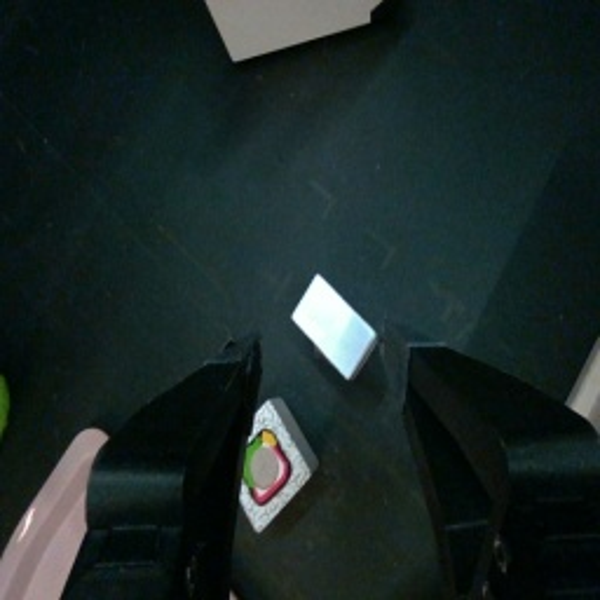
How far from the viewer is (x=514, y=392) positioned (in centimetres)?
8.6

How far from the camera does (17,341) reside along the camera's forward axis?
0.280 metres

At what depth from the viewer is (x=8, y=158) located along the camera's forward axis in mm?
310

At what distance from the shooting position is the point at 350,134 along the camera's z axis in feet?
0.763

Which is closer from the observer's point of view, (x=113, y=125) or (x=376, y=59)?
(x=376, y=59)

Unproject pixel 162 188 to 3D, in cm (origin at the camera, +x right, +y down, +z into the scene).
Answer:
(-10.0, -5.9, 26.3)

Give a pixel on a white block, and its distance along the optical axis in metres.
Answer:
(336, 324), 0.180 metres

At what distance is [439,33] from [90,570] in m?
0.259

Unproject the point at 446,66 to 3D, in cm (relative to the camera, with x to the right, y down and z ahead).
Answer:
(8.8, -10.6, 22.3)

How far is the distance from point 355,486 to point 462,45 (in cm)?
20.6

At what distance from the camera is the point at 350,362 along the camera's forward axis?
17.6cm

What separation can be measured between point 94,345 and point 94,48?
18.6cm

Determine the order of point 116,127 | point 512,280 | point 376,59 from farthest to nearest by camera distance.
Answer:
point 116,127, point 376,59, point 512,280

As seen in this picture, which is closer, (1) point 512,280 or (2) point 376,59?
(1) point 512,280

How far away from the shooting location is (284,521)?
212 millimetres

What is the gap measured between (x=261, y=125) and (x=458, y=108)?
12.5 centimetres

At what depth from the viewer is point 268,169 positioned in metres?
0.244

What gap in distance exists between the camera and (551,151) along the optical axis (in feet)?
0.660

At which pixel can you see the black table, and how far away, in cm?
(141, 212), 26.5 cm
